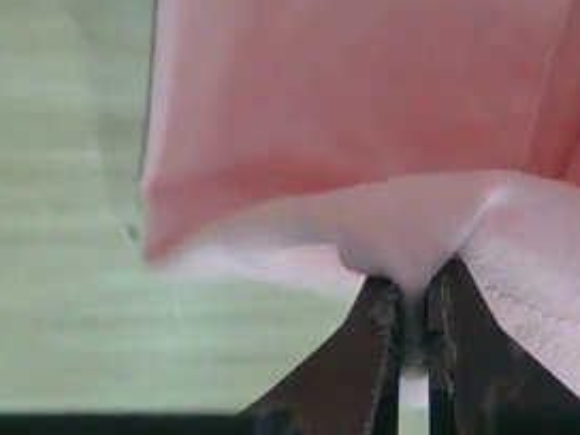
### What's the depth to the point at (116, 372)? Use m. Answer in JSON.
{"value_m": 0.297}

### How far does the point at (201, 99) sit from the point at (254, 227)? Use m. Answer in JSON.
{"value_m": 0.059}

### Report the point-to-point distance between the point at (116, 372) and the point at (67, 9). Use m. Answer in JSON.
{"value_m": 0.133}

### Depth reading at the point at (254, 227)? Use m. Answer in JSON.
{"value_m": 0.175}

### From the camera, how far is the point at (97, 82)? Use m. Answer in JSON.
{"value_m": 0.225}

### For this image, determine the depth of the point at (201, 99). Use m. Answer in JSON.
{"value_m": 0.222}

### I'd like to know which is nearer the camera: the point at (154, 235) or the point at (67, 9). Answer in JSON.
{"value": "point at (67, 9)"}

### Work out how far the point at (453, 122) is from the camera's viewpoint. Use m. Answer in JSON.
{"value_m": 0.232}

